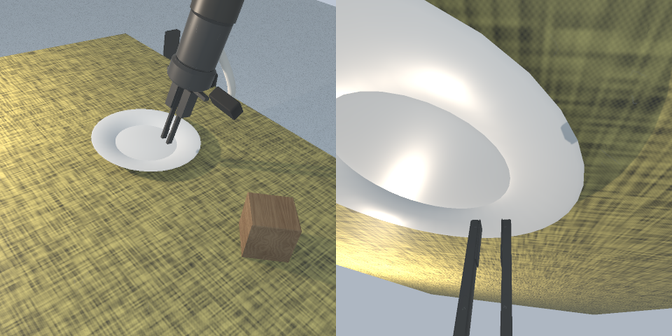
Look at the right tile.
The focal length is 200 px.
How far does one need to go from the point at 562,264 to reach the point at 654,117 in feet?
0.914

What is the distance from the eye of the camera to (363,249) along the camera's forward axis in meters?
0.397

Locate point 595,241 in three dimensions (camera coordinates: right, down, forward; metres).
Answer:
(0.098, 0.078, 0.208)

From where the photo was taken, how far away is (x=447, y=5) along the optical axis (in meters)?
0.065

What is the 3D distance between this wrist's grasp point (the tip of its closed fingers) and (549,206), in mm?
45

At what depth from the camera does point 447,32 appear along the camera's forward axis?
58 millimetres

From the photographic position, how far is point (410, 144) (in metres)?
0.117

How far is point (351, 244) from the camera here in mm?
374

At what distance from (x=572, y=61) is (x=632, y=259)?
26.6 cm

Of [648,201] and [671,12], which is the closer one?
[671,12]

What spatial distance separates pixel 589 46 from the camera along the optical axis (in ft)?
0.217

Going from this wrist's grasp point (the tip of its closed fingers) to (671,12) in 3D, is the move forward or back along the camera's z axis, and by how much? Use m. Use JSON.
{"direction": "back", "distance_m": 0.053}

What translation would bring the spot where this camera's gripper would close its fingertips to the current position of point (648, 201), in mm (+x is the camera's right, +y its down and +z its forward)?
(109, -6, 26)

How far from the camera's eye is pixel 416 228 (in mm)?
203

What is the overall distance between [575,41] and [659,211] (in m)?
0.142

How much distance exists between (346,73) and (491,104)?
5.6 cm

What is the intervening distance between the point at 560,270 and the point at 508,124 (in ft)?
1.091

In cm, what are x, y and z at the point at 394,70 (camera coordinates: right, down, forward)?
(-3.8, -3.5, 7.5)

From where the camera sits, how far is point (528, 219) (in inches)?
6.15

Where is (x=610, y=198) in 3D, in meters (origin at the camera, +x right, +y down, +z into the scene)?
(0.076, 0.022, 0.138)

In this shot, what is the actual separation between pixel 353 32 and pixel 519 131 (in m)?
0.062

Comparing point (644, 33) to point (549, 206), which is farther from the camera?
point (549, 206)

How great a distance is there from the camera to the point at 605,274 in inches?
12.65
